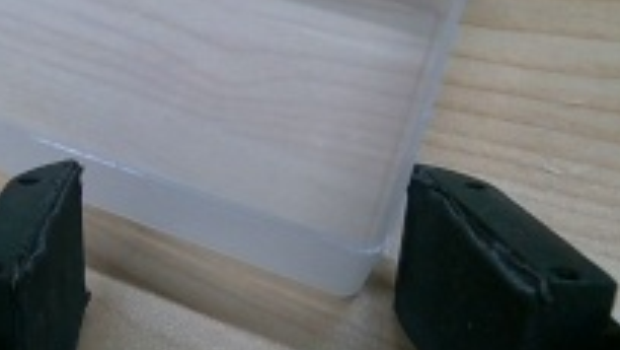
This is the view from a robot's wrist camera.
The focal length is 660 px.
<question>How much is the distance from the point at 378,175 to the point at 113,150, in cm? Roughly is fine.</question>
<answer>5cm</answer>
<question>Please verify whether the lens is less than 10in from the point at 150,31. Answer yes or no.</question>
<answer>yes</answer>
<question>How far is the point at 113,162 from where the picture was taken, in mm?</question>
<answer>118mm</answer>
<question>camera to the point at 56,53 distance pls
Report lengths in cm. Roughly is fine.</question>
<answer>13cm</answer>
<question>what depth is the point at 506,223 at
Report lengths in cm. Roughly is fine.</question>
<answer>8cm</answer>
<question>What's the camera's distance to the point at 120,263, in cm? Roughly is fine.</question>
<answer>11cm</answer>
